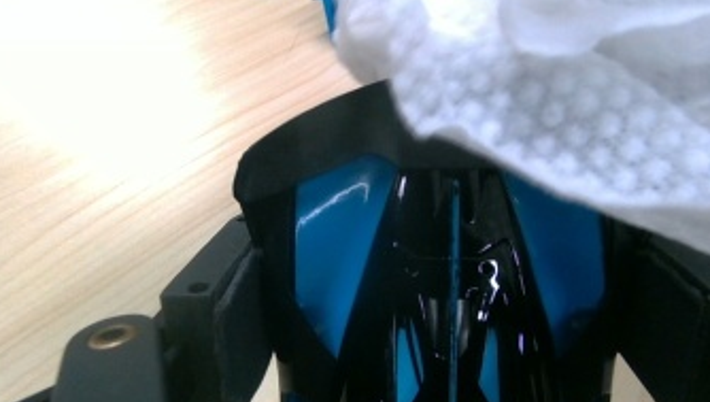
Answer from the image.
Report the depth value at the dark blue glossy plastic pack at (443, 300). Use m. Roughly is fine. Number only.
0.07

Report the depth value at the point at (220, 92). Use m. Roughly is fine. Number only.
0.31

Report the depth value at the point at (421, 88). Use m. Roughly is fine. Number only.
0.07

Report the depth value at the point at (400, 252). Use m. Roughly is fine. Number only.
0.08

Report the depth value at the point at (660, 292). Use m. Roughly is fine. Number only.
0.07

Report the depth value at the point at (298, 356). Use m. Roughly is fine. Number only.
0.08

